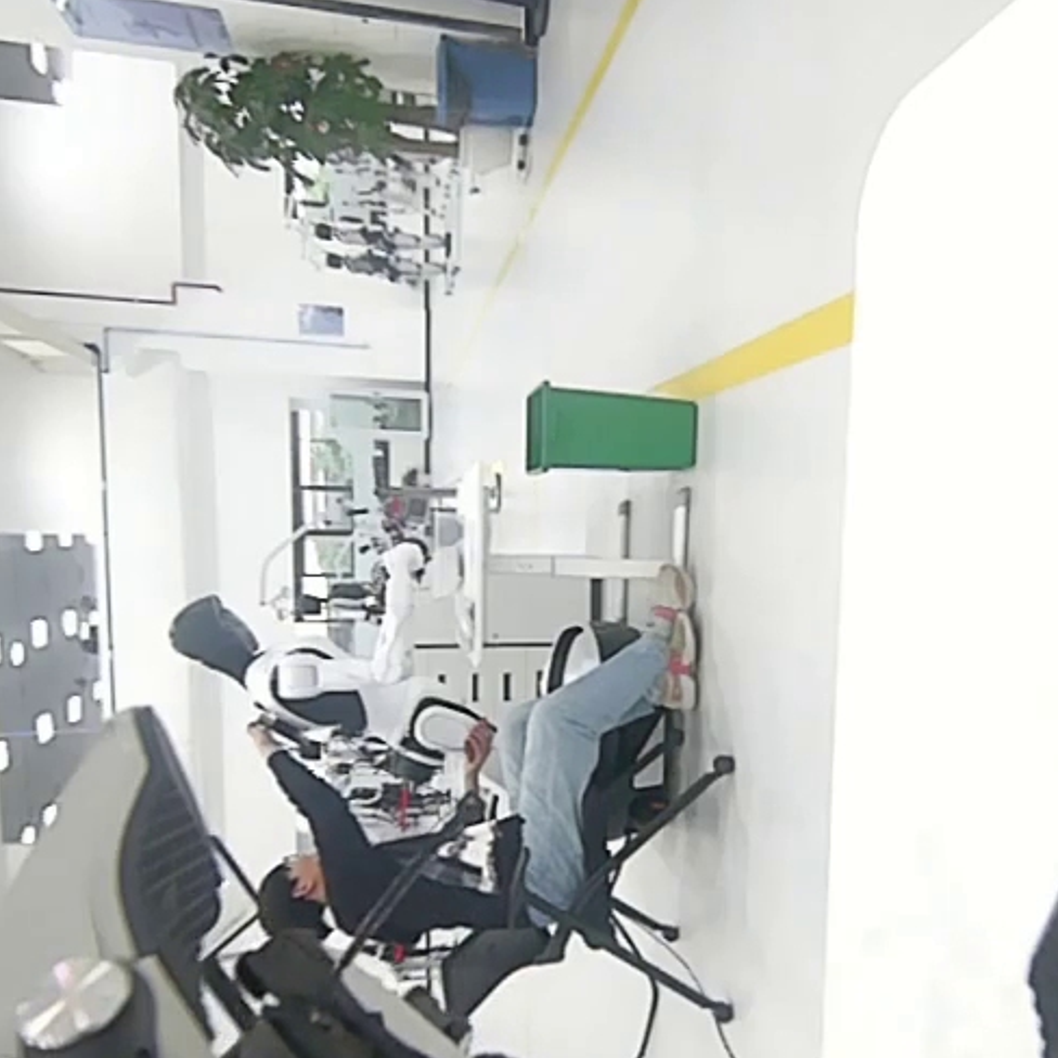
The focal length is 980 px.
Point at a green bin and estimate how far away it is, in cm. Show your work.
Location: (575, 430)
Edge pixels: (527, 428), (697, 428)
Size in pixels = 697 - 527 = 170 px
Physical size ≈ 47.3 cm
Distance from the camera = focal length · physical size / size in pixels = 980 · 47.3 / 170 = 272.7 cm
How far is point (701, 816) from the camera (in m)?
2.755
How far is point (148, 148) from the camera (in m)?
6.372
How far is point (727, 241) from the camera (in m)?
2.510
